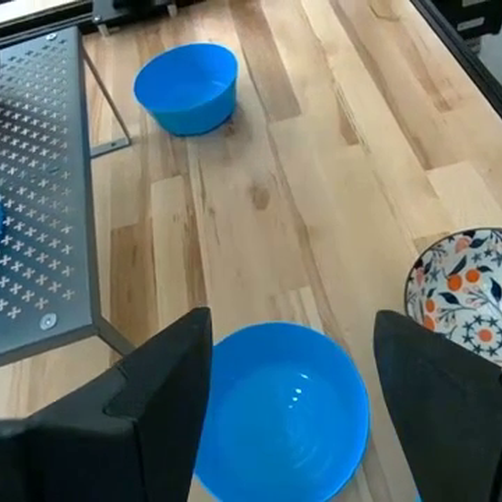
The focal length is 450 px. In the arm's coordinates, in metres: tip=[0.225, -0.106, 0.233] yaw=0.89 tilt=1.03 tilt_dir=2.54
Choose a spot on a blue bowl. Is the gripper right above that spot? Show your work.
Blue bowl: pixel (278, 409)
Where the gripper would land: below the picture
Gap right in the picture ≈ -0.027 m
Gap up in the picture ≈ 0.064 m
Picture right, in the arm's axes = (cos(yaw), sin(yaw)) = (cos(0.89), sin(0.89)) = (0.629, 0.777)
Picture up, in the arm's axes = (-sin(yaw), cos(yaw)) = (-0.777, 0.629)
Move = gap right · picture right + gap up · picture up = -0.027 · (0.629, 0.777) + 0.064 · (-0.777, 0.629) = (-0.067, 0.019) m
Goal = tip + move = (0.225, -0.106) + (-0.067, 0.019) = (0.158, -0.087) m
Distance to move = √((-0.067)² + 0.019²) = 0.070 m
Lined up (within 0.02 m)? 0.070 ≥ 0.02, so no
